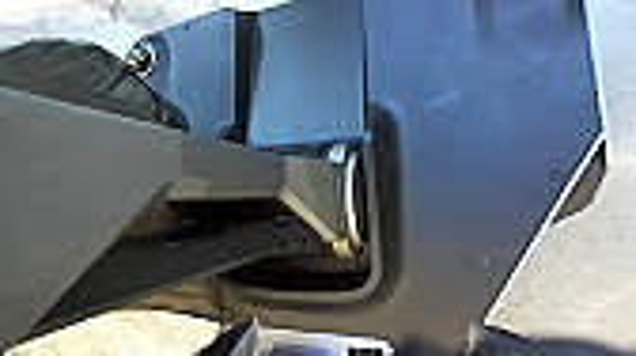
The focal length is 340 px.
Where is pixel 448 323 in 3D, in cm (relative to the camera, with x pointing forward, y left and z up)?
(34.2, -13.2, -14.5)

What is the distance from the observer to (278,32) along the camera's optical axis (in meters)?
0.52

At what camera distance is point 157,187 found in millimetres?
158

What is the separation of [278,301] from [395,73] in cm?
30.2

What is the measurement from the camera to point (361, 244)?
348 mm

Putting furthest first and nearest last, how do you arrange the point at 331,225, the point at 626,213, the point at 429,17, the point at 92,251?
the point at 626,213, the point at 429,17, the point at 331,225, the point at 92,251

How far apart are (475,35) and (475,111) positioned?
8.6 cm

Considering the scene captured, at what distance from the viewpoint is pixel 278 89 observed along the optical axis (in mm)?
498

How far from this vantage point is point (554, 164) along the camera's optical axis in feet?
1.07

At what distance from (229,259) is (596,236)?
0.62 meters

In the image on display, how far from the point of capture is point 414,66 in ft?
1.29

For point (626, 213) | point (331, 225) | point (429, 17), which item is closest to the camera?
point (331, 225)

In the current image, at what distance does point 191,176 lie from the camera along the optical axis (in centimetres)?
17.5

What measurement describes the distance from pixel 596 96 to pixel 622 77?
1.089ft

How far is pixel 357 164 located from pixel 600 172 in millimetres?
245

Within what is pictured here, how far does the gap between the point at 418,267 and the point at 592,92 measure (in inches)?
9.29

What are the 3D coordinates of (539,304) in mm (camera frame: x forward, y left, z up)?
(585, -382, -216)

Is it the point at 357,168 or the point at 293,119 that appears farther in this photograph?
the point at 293,119

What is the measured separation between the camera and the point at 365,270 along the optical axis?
380mm

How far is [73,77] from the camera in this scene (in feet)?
0.85

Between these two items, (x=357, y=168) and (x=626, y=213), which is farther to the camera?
(x=626, y=213)

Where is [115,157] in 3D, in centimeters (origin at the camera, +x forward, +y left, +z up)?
(14.1, 8.3, 0.9)
